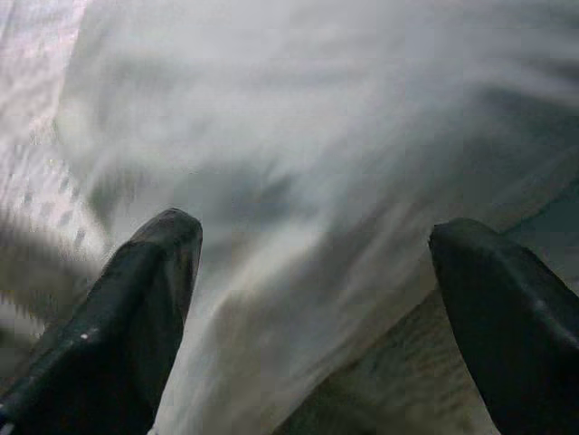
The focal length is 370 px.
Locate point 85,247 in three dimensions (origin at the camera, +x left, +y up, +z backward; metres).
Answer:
(0.132, -0.022, -0.238)

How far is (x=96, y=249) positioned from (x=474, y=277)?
22.8cm

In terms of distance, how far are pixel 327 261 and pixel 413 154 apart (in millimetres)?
46

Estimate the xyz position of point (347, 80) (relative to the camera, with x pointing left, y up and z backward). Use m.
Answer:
(-0.021, 0.048, -0.133)

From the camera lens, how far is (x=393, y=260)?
4.93 inches

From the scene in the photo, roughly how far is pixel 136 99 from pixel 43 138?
17.0cm

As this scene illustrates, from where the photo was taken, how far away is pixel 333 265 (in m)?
0.119

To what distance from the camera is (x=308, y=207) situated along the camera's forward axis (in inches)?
4.76

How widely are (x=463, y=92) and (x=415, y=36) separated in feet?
0.099

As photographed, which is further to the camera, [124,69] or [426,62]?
[124,69]

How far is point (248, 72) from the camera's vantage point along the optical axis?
0.146 m

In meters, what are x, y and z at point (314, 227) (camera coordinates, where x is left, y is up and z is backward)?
(-0.008, -0.004, -0.120)

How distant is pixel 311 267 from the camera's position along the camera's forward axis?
0.120 meters

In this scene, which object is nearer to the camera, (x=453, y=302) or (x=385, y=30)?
(x=453, y=302)

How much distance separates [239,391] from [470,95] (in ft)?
0.447

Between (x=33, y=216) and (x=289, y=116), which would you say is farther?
(x=33, y=216)

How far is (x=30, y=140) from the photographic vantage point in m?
0.297

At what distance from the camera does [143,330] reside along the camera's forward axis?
0.209 ft

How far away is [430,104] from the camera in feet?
0.429

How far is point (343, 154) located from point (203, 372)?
0.290ft

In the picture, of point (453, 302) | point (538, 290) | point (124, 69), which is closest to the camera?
point (538, 290)

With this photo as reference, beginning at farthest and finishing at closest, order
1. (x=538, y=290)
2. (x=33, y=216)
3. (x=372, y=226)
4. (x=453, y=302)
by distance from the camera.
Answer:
(x=33, y=216), (x=372, y=226), (x=453, y=302), (x=538, y=290)

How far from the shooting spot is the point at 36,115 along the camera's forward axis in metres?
0.320
